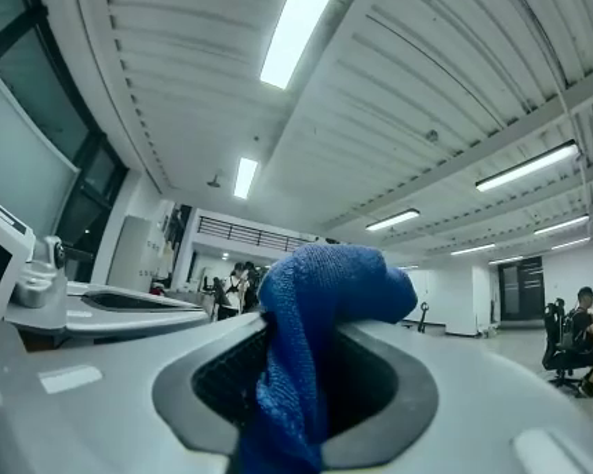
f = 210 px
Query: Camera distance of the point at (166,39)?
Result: About 99.1 cm.
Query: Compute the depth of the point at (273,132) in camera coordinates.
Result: About 201.4 cm.
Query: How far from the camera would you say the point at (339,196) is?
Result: About 326.9 cm.
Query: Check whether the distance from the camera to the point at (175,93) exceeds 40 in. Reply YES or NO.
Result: YES.
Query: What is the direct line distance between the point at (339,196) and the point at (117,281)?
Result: About 349.5 cm.
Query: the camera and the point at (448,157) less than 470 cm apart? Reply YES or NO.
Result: YES.
